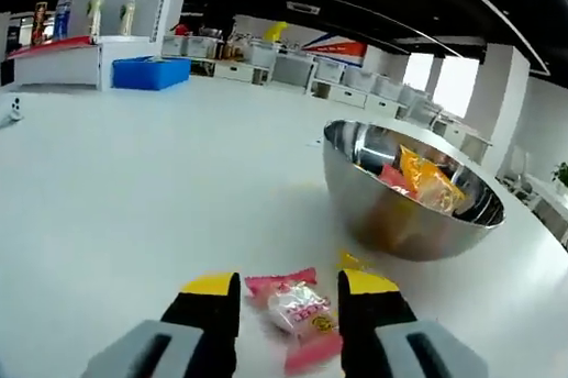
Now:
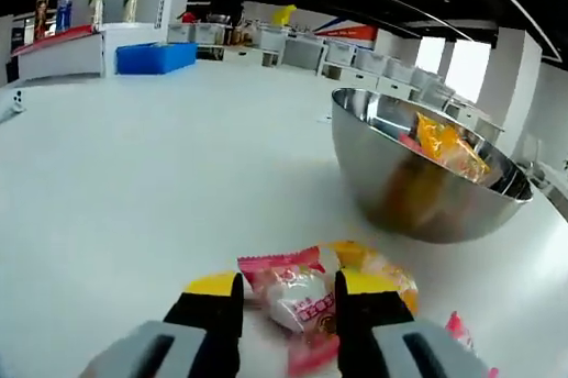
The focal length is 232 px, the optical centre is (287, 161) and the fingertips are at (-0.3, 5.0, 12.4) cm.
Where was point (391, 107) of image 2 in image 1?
[378, 137]
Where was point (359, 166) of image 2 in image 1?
[347, 197]
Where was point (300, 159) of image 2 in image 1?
[291, 180]
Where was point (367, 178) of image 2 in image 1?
[353, 208]
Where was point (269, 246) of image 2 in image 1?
[264, 263]
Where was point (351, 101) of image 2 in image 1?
[340, 134]
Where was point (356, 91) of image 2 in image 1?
[346, 123]
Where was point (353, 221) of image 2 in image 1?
[342, 241]
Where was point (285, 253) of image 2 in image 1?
[280, 273]
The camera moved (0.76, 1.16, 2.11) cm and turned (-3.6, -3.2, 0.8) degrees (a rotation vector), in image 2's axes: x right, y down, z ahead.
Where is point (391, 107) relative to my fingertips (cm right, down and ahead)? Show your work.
Match in image 1: (378, 137)
Lens distortion: too large to triangulate
Depth ≈ 23.2 cm
Right of the camera ≈ 11.5 cm
Down from the camera ≈ -6.0 cm
Offset = (right, down, depth) − fingertips = (11.5, -6.0, 23.2) − (-0.3, 5.0, 12.4) = (11.8, -11.0, 10.8) cm
Between the fingers? no
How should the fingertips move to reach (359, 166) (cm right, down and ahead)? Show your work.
Match in image 1: (347, 197)
Lens distortion: small
With the camera's turn undone = (347, 197) rotated by (3.6, 3.2, -0.8) degrees = (361, 182)
Shift in y = 182 − 166 = 16 px
Pixels from centre = 182 − 161 = 21 px
Depth = (focal length × move down − pixels from centre × move ahead) ÷ shift = (232 × 1.16 − 21 × 2.11) ÷ 16 = (269.12 − 44.31) ÷ 16 = 224.81 ÷ 16 = 14.1 cm
Right of the camera = (x − centre x) × depth ÷ focal length = (359 − 287) × 14.1 ÷ 232 = 4.4 cm
Down from the camera = (y − centre y) × depth ÷ focal length = (166 − 161) × 14.1 ÷ 232 = 0.3 cm
Offset = (right, down, depth) − fingertips = (4.4, 0.3, 14.1) − (-0.3, 5.0, 12.4) = (4.7, -4.7, 1.7) cm
Between the fingers? no
